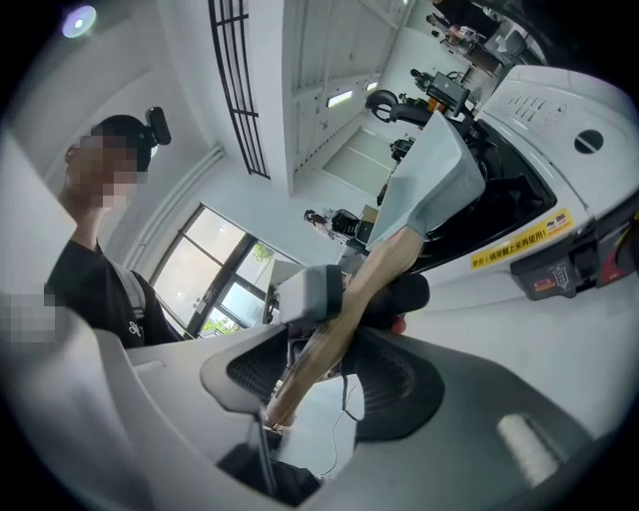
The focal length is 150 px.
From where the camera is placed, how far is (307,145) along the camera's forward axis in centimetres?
295.5

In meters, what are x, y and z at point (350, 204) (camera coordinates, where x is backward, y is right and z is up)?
(-3.317, 0.667, 1.119)

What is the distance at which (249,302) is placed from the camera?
9.153 ft

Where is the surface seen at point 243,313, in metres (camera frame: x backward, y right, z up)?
(-2.719, -1.584, -1.229)

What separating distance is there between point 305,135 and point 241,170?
6.088ft

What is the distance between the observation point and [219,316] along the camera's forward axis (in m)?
2.61

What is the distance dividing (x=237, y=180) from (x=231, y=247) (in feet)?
5.52

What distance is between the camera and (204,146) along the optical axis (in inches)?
103.70

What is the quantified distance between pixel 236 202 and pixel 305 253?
79.77 inches

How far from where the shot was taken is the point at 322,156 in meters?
3.64

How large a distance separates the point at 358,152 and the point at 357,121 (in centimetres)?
163.4

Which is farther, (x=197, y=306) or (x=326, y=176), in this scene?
(x=326, y=176)

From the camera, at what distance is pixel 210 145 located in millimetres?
2762

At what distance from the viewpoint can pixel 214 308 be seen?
2.62 meters

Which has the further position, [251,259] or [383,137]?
[383,137]

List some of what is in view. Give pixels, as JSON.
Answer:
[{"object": "handle", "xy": [369, 280]}]

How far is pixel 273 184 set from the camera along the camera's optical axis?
10.010ft

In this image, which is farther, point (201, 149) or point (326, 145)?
point (326, 145)
